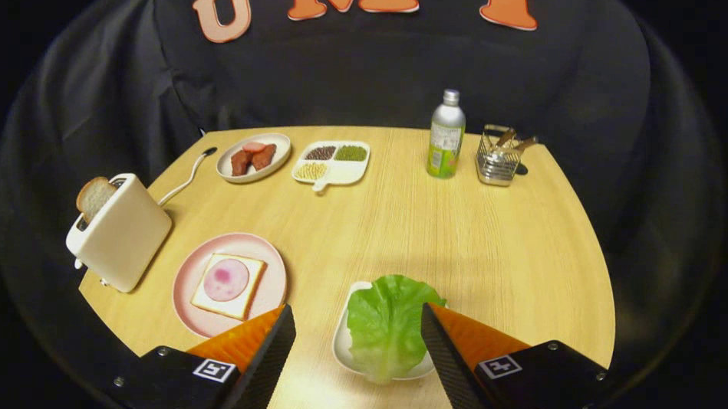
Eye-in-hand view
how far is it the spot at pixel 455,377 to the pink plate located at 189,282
16.3 in

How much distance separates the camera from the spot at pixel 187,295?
11.9 in

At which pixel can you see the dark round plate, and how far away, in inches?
not visible

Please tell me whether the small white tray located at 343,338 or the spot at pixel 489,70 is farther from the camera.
the spot at pixel 489,70

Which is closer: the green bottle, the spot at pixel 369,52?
the green bottle

